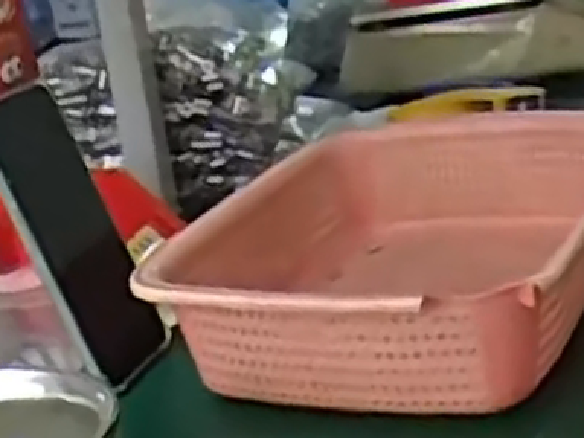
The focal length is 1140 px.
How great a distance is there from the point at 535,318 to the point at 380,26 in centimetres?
87.0

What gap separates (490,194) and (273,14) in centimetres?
115.3

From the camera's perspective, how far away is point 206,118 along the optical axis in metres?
0.939

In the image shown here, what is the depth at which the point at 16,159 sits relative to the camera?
588 mm

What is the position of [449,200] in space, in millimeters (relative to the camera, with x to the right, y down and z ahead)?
(102, -12, 746)

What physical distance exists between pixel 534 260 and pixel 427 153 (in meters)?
0.098

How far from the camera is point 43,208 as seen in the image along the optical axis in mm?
606

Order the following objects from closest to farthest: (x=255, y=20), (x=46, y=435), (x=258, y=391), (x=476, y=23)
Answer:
(x=46, y=435)
(x=258, y=391)
(x=476, y=23)
(x=255, y=20)

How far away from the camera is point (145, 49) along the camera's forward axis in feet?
2.995

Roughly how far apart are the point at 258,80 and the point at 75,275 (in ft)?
1.199

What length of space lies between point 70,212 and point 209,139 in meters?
0.335

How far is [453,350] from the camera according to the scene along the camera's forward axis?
0.497 meters

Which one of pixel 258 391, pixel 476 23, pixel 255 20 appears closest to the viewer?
pixel 258 391

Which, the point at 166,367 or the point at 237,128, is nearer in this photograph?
the point at 166,367

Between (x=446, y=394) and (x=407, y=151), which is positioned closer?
(x=446, y=394)

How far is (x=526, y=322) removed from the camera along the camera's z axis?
0.487 m

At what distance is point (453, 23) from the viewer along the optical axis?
1286 millimetres

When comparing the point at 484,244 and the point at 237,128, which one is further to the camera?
the point at 237,128

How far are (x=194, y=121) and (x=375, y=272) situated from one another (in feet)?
0.907

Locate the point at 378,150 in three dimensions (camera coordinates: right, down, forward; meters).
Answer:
(0.057, -0.045, 0.753)

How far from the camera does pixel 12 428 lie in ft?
1.553

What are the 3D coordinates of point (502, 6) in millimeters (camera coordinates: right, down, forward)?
(230, -232, 1266)

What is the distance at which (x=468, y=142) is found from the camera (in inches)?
29.28
